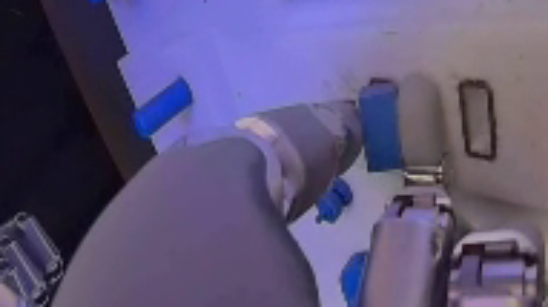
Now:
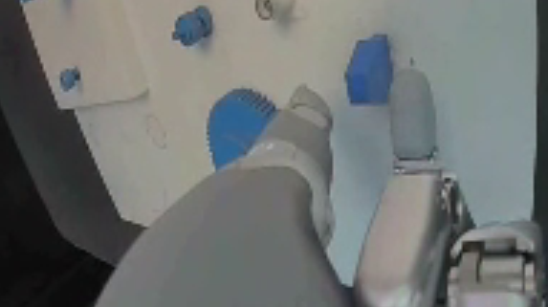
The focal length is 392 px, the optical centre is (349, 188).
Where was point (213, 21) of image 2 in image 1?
[356, 197]
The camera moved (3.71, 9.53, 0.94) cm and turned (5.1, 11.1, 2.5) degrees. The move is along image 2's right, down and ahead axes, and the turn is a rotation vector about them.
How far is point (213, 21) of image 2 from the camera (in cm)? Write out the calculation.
Match in image 1: (356, 197)
Lens distortion: too large to triangulate
Depth ~ 19.6 cm
